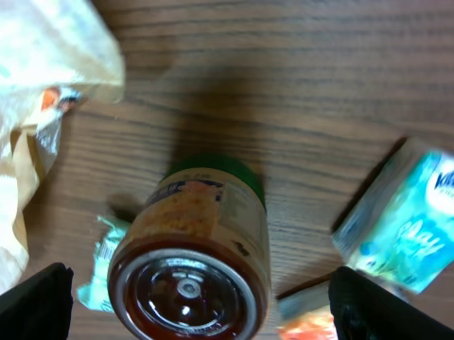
**Question:** In the gripper frame, what is the left/right and up/down move toward the teal packet at pixel (x=92, y=292) (meters)? Leave out the unit. Positive means left and up.
**Answer:** [0.080, -0.094]

**Question:** The teal Kleenex pack at pixel (x=422, y=212) is on the left or the right of the end effector?
**Answer:** right

**Question:** If the hand keeps moving straight where it points, how far until the fingertips are level with the teal Kleenex pack at pixel (x=422, y=212) (meters)? Leave out the unit.
**Answer:** 0.057

**Question:** If the end effector travels 0.04 m straight along where it's pointed, does it stop short of the teal packet at pixel (x=92, y=292)? (yes/no)
**Answer:** yes

